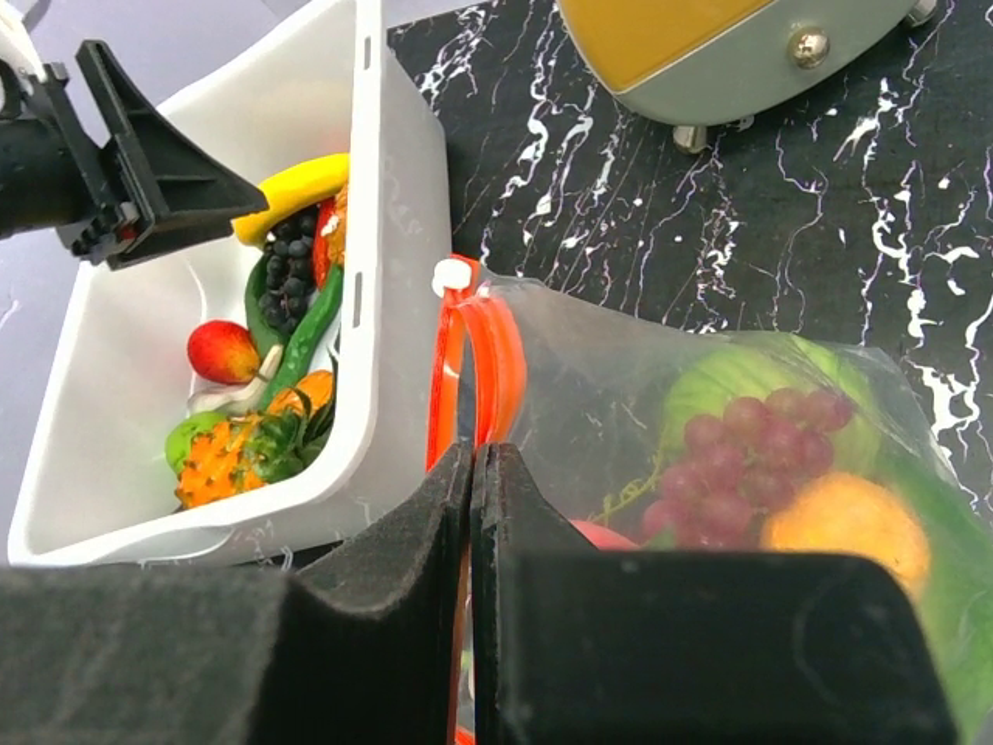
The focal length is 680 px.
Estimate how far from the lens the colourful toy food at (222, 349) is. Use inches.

22.7

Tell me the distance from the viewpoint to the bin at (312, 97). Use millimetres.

592

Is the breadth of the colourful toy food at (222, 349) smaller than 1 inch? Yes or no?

No.

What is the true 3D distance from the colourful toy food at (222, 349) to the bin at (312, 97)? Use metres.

0.236

